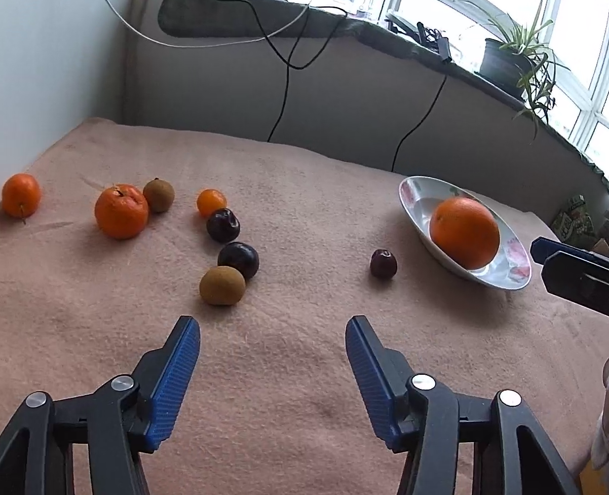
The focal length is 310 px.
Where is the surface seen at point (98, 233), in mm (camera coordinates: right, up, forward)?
(-154, 10, 196)

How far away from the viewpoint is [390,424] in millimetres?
70

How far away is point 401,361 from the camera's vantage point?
0.297 ft

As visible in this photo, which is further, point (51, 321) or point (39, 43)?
point (39, 43)

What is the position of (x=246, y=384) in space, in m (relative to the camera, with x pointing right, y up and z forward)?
(-0.030, -0.073, 0.152)

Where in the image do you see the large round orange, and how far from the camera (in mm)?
[464,233], 247 mm

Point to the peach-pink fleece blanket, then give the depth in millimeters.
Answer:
(279, 412), 144 millimeters

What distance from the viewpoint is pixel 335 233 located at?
27.9cm

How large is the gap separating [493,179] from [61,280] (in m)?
0.80

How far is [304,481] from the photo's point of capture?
4.67 inches

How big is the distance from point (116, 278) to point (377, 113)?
0.49 m

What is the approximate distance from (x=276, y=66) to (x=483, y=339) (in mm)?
457

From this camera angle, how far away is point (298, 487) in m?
0.12

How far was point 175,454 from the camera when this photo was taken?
11.1cm

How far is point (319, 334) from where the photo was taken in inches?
7.39

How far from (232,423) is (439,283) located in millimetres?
212

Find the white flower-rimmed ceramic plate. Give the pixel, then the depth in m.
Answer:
(419, 199), 0.341 m

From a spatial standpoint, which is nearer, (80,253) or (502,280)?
(80,253)

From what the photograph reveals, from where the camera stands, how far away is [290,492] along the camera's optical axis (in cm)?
11.3
